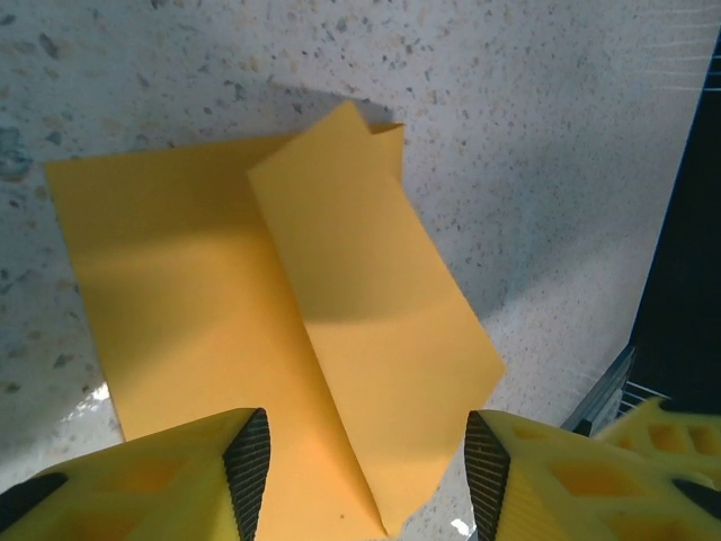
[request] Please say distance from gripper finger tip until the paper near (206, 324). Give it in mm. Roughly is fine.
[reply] 48 millimeters
